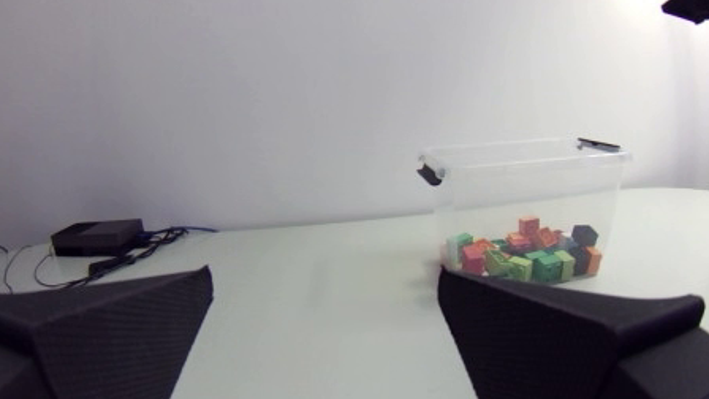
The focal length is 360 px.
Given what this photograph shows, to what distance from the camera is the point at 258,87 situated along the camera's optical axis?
2.427 feet

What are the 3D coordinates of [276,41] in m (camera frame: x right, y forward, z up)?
(-0.167, 0.714, 0.343)

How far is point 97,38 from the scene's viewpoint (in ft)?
2.231

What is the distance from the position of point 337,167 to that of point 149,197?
0.479 m

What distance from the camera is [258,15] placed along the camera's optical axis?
0.696 metres

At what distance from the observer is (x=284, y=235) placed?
2.479 ft

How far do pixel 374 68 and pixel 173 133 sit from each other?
48.8 centimetres

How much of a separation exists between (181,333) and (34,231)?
47.76 inches

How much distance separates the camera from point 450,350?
0.346 m

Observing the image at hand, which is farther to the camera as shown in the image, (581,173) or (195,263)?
(195,263)

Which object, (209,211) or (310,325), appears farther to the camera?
(209,211)

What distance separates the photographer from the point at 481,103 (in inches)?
30.06

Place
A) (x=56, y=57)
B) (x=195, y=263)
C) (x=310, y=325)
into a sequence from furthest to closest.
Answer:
(x=56, y=57), (x=195, y=263), (x=310, y=325)

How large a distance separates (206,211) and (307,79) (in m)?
0.391

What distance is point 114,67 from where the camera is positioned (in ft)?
2.311

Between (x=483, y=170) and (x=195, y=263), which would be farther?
(x=195, y=263)

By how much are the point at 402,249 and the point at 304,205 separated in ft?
0.919

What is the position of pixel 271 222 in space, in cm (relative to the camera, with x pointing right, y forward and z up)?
(-19.3, 81.8, -5.4)

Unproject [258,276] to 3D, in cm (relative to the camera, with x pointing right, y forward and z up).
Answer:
(-15.5, 56.3, -12.7)

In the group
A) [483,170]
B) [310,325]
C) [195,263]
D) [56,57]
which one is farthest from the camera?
[56,57]

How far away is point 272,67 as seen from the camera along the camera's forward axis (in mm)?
730

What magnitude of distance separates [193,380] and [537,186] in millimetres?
435

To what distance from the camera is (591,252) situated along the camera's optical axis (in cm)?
41.7
